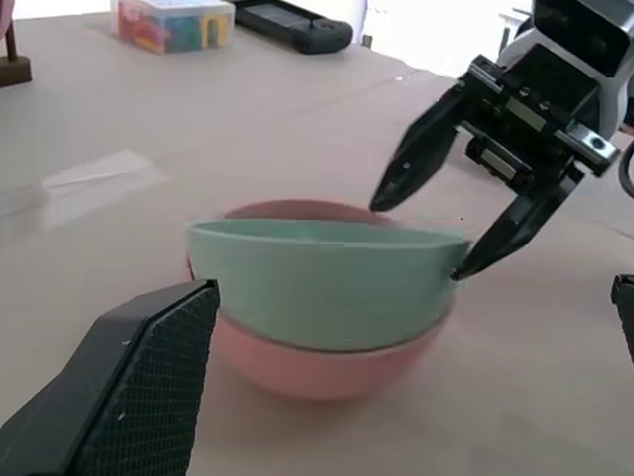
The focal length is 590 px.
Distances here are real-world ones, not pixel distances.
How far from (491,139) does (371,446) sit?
0.154m

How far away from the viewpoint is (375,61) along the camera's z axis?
0.838 metres

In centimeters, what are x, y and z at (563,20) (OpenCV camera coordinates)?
(10.3, -9.1, 23.7)

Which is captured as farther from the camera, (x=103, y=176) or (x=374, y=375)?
(x=103, y=176)

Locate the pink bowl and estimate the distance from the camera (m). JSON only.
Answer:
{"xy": [316, 366], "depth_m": 0.240}

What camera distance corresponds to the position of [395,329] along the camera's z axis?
24.5 cm

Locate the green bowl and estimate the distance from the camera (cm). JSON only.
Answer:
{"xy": [322, 283], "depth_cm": 22.7}

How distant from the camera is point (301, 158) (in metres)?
0.517

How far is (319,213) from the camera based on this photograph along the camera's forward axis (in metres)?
0.311

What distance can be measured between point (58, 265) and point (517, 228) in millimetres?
263

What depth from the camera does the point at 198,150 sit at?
1.665 feet

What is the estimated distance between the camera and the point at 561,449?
0.901ft

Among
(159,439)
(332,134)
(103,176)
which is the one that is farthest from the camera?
(332,134)

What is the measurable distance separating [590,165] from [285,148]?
0.324m

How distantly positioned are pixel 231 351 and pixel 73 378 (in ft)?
0.607

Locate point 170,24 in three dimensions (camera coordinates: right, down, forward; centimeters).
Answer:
(-17.2, -25.3, 71.5)

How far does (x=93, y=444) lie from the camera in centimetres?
6.1

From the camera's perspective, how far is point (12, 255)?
1.189 feet

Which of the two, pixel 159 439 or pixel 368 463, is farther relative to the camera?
pixel 368 463
